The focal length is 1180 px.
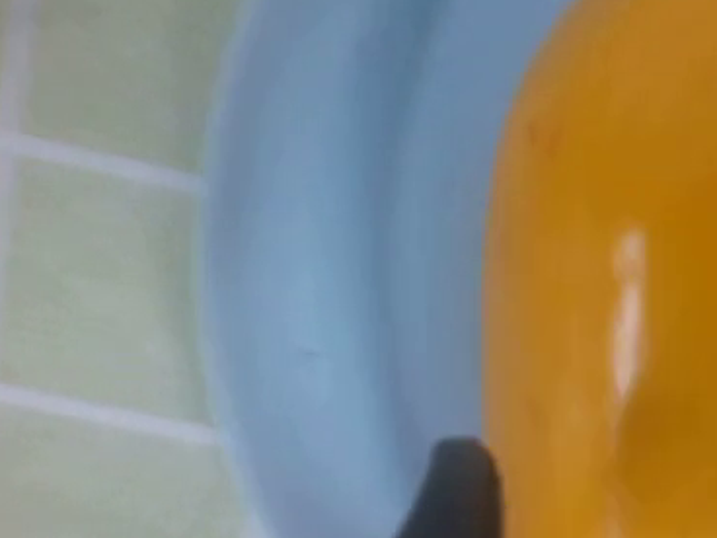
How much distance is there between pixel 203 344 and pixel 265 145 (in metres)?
0.033

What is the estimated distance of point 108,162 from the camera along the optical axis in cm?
19.5

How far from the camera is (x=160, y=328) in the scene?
19.7cm

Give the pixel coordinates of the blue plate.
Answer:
(320, 310)

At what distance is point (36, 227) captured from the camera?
197 mm

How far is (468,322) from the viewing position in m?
0.190

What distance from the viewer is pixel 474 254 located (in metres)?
0.189

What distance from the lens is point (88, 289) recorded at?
0.648 feet

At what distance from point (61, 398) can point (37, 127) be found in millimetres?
45

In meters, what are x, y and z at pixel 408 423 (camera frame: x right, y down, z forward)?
(0.008, 0.025, 0.191)

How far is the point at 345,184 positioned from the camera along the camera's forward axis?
7.31 inches

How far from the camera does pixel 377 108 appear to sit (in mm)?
187

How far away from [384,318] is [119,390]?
47mm

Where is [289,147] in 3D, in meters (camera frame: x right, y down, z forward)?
(-0.011, -0.019, 0.185)
